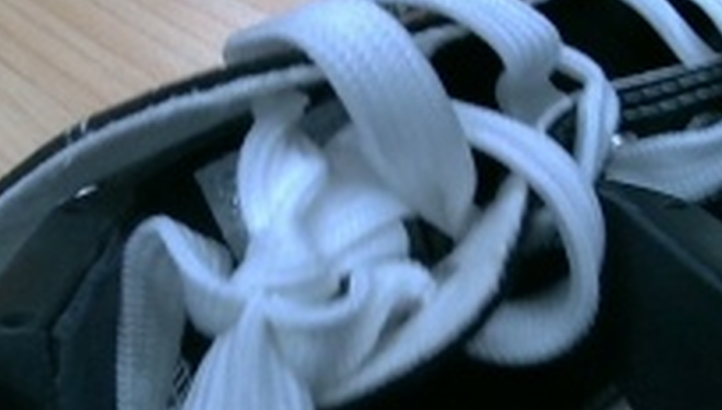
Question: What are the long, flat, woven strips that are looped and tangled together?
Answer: They are shoelaces.

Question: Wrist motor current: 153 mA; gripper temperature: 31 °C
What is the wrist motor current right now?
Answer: The wrist motor current is 153 mA.

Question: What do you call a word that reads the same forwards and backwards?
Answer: A word that reads the same in both directions is called a palindrome.

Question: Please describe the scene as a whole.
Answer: This is a slightly blurry close-up of a dark shoe with white laces looped and bunched over it. A light, wood-like surface shows in the upper left corner.

Question: What's the depth to the shoe seen at <543, 111>?
Answer: 9.5 cm

Question: Can you tell how far pixel <115, 334> is from the camera?
Answer: 8.5 cm

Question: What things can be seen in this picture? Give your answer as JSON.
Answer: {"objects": ["black shoe", "white shoelaces", "light wooden surface"]}

